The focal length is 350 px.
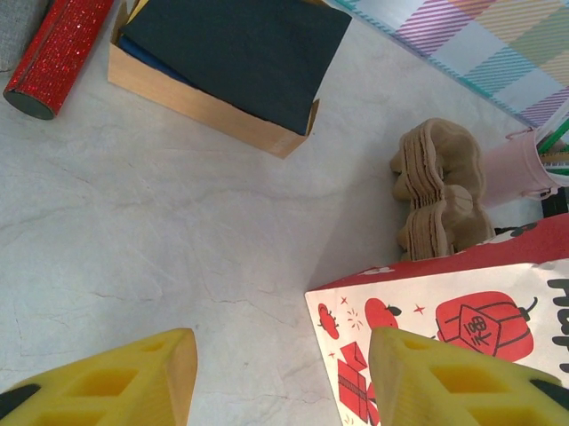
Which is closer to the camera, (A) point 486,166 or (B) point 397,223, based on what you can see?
(B) point 397,223

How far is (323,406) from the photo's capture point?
359 mm

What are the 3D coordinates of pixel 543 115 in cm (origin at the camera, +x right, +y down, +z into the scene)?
(56.7, -21.2, 74.2)

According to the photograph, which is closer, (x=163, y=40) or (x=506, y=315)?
(x=506, y=315)

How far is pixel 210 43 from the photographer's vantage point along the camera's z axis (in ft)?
1.209

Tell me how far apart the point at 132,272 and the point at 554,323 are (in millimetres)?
304

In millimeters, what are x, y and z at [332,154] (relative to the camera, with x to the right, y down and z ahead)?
(69, -78, 457)

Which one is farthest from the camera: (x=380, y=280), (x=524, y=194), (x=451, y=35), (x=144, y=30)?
(x=451, y=35)

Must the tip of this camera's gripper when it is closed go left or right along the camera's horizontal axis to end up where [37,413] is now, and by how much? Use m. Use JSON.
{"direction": "left", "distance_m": 0.040}

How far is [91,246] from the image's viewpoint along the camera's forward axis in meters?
0.302

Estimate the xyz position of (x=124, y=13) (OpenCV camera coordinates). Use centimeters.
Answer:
(-14.8, -19.1, 32.9)

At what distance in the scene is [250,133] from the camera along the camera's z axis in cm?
38.0

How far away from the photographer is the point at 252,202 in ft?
1.262

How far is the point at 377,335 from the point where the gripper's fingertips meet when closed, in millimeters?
25

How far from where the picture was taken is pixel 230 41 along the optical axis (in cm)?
38.1

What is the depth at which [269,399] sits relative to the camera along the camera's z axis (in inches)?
13.21

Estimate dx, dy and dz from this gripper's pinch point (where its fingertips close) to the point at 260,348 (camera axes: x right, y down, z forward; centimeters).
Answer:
(-2.0, 9.8, 25.3)

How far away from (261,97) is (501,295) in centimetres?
28.3

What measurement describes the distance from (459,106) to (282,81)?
15.70 inches

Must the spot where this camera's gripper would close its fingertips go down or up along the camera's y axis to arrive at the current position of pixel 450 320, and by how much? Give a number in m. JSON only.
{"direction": "down", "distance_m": 0.035}

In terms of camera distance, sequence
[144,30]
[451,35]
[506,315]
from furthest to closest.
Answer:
[451,35], [144,30], [506,315]

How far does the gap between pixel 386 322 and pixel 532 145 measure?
0.377 m

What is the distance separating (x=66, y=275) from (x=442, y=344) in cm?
30.1

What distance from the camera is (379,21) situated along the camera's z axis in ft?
1.959

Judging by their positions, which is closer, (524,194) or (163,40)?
(163,40)

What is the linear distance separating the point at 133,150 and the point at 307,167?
0.199 meters

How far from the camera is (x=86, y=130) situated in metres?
0.326
